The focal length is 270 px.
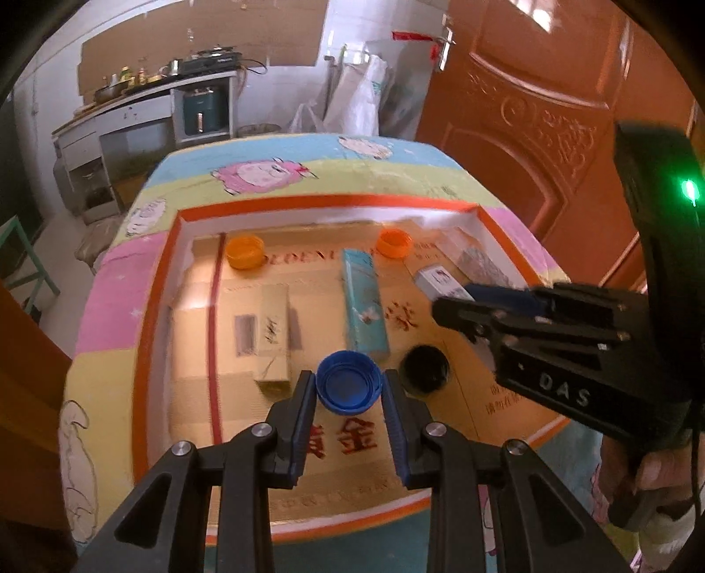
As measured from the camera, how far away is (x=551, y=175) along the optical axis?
0.439m

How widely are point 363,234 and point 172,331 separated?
17.4 cm

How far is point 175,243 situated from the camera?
175 millimetres

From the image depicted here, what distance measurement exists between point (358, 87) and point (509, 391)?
1360 mm

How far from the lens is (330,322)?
6.81 inches

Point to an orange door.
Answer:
[551,110]

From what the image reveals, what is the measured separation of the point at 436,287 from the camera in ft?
0.525

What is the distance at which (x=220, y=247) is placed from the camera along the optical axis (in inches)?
8.01

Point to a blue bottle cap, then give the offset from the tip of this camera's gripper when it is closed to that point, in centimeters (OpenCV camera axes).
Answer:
(348, 381), offset (0.0, 0.0, -0.7)

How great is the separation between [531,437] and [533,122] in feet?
2.253

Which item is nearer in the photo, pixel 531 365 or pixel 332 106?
pixel 531 365

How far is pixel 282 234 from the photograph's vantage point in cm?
22.2

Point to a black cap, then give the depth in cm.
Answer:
[425,368], 15.2 cm

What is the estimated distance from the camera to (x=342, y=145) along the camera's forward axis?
393 mm

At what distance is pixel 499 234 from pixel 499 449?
0.757 ft

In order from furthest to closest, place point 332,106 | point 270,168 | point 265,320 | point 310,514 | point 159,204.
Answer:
point 332,106 > point 270,168 > point 159,204 > point 265,320 > point 310,514

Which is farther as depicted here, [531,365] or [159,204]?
[159,204]

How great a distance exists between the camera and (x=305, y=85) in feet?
4.433

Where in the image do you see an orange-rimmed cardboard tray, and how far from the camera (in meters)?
[152, 309], 0.134 meters

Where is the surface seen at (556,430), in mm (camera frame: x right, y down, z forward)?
(126, 74, 117)

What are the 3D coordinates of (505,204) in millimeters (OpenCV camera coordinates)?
(417, -280, 604)
